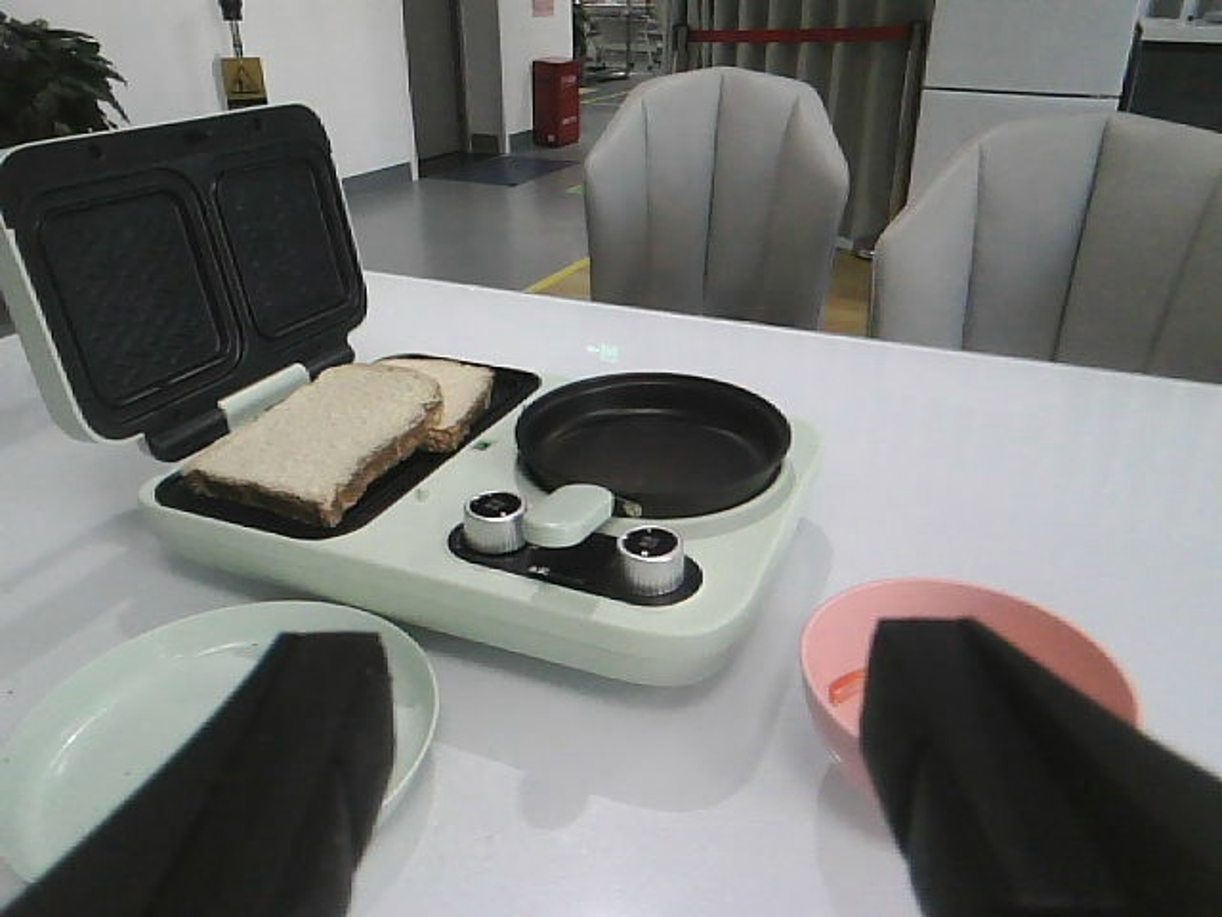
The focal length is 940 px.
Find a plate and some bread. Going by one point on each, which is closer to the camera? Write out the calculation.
Plate: pixel (104, 730), depth: about 43.9 cm
Bread: pixel (308, 457), depth: about 52.6 cm
Comparison: 43.9 < 52.6
Answer: plate
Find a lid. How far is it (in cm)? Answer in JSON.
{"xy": [180, 266], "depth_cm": 57.7}
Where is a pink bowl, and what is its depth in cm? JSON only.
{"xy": [837, 635], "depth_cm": 43.5}
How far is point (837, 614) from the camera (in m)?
0.434
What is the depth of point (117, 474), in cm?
67.7
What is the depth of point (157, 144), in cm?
55.4
